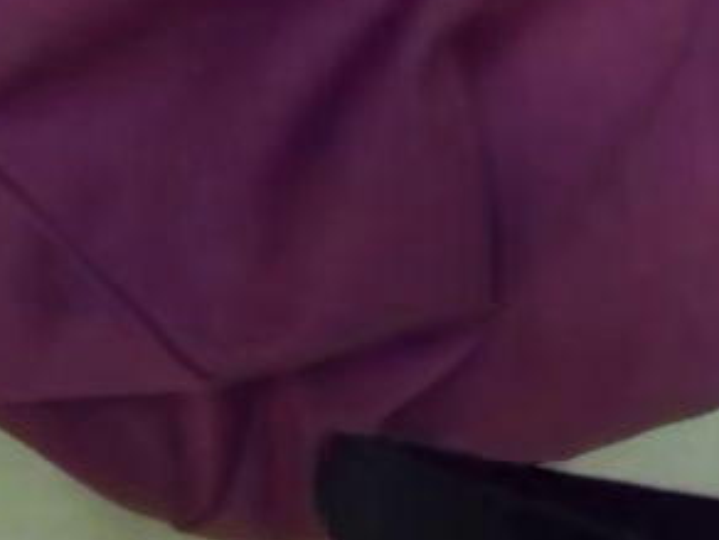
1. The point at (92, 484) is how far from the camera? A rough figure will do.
about 14 cm
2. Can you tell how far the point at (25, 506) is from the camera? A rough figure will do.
about 16 cm
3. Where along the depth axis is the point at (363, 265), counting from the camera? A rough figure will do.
about 13 cm
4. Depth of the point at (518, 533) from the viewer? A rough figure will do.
about 8 cm
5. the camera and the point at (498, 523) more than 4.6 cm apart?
yes
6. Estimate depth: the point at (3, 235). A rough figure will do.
about 12 cm
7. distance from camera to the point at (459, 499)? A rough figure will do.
about 8 cm
